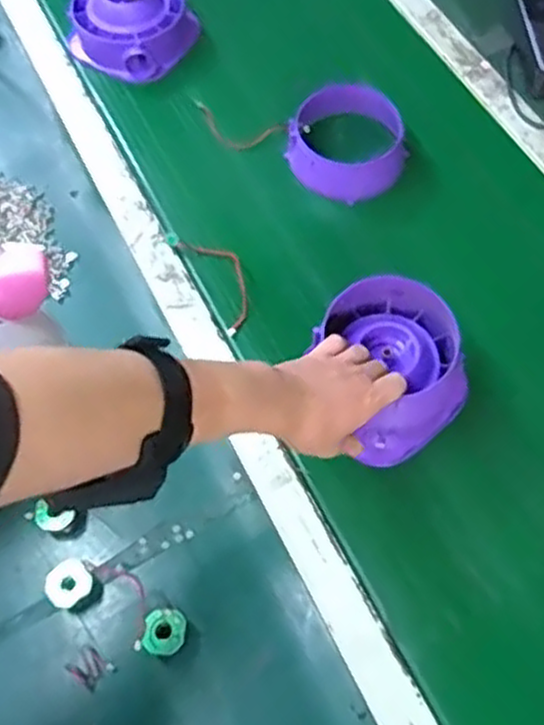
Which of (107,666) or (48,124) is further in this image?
(48,124)

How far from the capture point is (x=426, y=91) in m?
0.856

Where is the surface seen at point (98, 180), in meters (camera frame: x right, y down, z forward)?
(-0.183, -0.195, 0.801)

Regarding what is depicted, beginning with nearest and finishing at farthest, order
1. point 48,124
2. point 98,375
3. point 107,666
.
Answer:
point 98,375
point 107,666
point 48,124

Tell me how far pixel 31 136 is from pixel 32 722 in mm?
584

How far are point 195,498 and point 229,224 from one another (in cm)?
31.3

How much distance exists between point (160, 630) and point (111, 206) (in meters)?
0.423

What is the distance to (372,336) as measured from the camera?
2.125 ft

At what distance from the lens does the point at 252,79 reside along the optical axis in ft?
3.037

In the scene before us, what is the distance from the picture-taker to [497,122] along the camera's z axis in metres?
0.810

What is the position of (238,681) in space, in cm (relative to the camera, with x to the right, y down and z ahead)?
(-2.3, 23.8, 58.8)

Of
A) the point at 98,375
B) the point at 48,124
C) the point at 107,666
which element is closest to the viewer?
the point at 98,375

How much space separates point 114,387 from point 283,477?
286 mm

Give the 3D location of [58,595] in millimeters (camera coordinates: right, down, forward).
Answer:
(-158, 173, 596)

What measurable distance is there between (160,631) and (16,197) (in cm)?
45.6

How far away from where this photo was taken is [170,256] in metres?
0.749

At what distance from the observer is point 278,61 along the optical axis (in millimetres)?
922

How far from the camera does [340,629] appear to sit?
591 millimetres

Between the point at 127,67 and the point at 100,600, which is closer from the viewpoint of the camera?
the point at 100,600

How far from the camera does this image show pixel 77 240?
2.499 ft

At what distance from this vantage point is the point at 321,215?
2.561ft

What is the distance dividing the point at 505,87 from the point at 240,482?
1.806 ft
